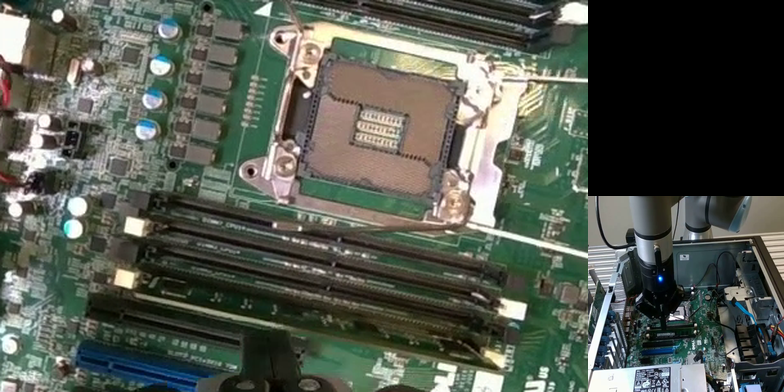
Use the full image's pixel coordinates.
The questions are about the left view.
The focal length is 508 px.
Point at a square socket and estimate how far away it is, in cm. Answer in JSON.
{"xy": [381, 127], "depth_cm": 20.7}
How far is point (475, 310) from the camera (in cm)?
20.2
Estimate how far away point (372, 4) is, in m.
0.203
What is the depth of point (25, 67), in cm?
19.3
